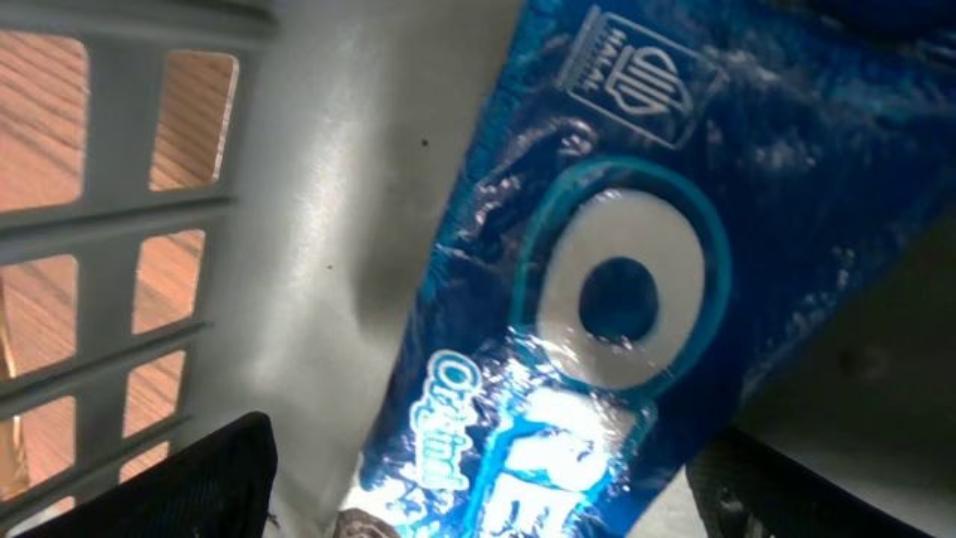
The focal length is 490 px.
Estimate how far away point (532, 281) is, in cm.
6.7
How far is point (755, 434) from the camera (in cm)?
8.4
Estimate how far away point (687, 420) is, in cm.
6.9
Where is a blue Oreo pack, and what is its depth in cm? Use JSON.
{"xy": [708, 172], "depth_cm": 5.7}
